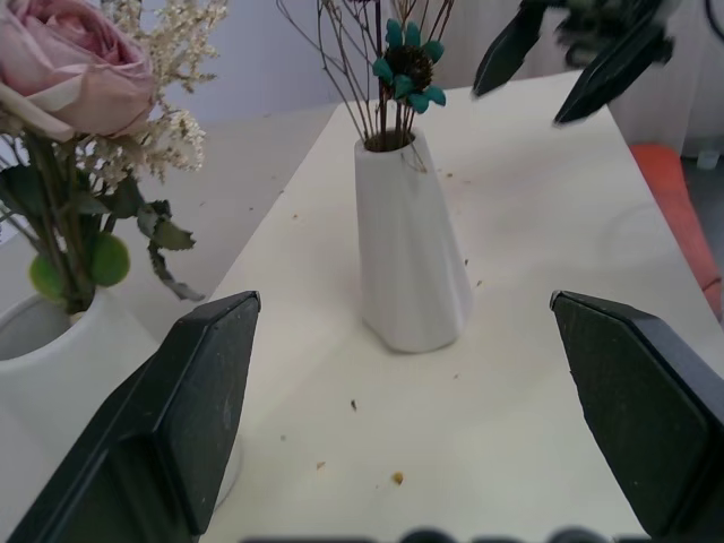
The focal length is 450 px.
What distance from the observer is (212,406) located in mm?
73

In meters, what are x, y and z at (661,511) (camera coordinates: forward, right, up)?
(0.068, 0.046, -0.037)

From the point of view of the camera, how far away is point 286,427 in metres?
0.289

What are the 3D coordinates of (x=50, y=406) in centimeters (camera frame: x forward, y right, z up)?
(19.1, -13.5, -5.7)

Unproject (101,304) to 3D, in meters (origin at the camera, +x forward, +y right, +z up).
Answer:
(0.198, -0.117, -0.014)

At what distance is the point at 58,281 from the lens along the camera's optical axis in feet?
0.635

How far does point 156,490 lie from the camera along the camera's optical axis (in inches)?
2.42

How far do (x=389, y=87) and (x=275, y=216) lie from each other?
0.313 meters

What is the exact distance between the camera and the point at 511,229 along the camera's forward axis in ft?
1.315

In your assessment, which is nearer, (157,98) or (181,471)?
(181,471)

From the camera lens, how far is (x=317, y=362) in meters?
0.325

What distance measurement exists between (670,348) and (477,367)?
0.761ft

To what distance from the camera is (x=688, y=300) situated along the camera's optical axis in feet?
0.992

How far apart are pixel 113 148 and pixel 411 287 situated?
179 millimetres

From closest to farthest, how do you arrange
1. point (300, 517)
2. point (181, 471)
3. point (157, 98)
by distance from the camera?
point (181, 471)
point (157, 98)
point (300, 517)

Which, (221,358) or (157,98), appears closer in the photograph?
(221,358)

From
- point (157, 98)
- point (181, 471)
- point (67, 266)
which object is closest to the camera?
point (181, 471)

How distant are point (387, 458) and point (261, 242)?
280 millimetres

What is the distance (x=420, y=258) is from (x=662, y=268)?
0.199m

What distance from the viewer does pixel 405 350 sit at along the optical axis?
1.020ft

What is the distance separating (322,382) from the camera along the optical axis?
31.1cm

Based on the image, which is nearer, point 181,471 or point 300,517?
point 181,471

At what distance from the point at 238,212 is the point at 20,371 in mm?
371
